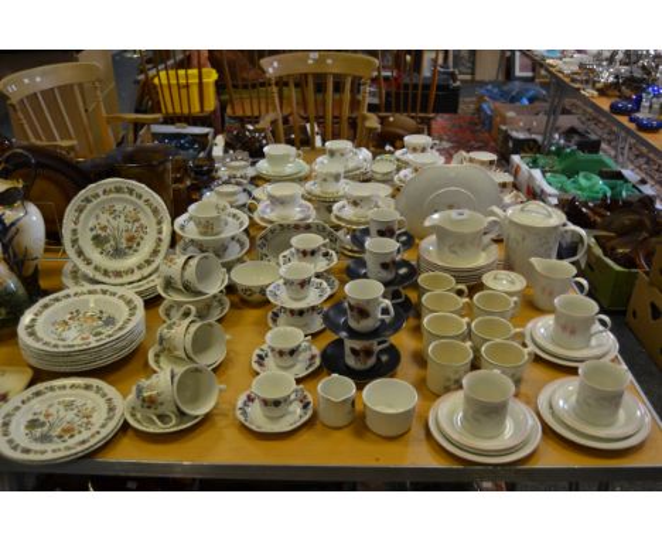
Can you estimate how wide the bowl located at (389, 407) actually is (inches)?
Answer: 3.8 in
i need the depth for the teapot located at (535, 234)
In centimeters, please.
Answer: 185.4 cm
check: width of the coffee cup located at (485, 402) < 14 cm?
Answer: yes
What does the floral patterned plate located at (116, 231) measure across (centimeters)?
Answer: 21.2 cm
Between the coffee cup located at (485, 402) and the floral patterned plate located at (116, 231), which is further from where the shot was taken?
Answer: the floral patterned plate
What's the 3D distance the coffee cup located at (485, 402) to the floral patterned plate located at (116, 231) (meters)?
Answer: 0.841 m
